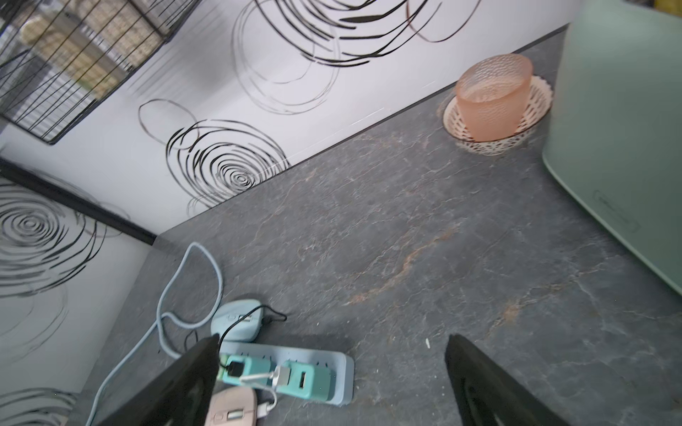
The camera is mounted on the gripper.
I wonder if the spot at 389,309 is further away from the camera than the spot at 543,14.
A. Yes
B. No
B.
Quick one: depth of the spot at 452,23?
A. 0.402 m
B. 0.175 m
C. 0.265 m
A.
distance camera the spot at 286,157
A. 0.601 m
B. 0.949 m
A.
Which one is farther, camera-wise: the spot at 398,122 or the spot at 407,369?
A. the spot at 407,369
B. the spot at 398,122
B.
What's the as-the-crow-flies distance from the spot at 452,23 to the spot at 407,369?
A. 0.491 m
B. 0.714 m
A.
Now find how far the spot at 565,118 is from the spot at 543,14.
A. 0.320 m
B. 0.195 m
A.
